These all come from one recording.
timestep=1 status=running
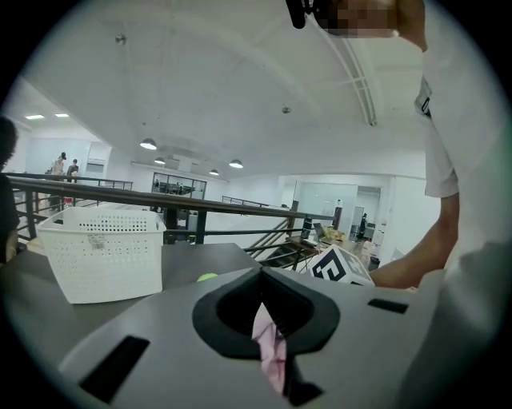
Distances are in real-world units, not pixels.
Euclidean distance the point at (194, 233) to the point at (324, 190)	4.99 m.
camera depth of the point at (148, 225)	0.38 m.
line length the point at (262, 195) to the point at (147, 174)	6.40 m.
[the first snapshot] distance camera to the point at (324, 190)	4.54 m.
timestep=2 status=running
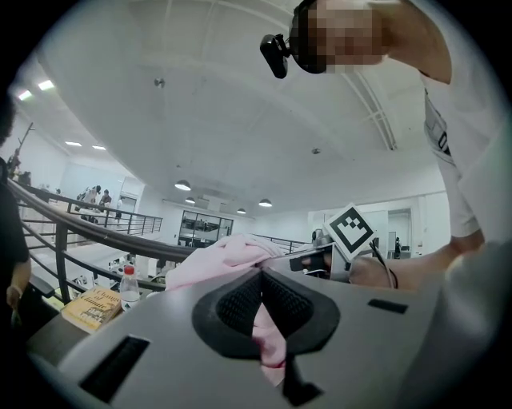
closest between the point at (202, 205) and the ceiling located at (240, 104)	The ceiling located at (240, 104).
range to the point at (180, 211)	6.45 m.
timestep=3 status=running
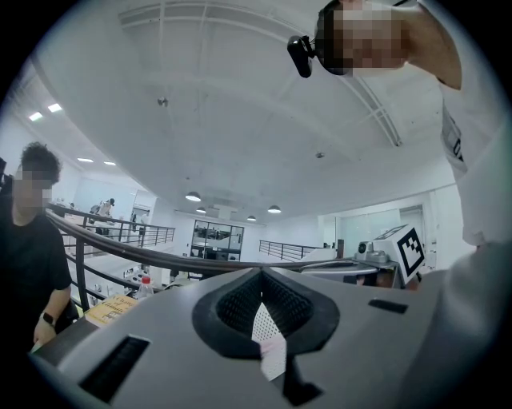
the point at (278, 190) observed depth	5.09 m.
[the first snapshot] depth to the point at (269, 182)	5.06 m.
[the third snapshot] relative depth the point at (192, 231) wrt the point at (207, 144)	3.76 m.
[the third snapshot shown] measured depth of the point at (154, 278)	4.42 m.
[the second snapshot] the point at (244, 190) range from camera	5.72 m.
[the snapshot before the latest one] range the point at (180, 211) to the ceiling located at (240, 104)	6.54 m.
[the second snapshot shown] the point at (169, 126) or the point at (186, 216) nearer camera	The point at (169, 126).
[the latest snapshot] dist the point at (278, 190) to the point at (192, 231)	5.58 m.
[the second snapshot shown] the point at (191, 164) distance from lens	4.11 m.
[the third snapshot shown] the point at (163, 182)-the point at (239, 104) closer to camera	The point at (239, 104).
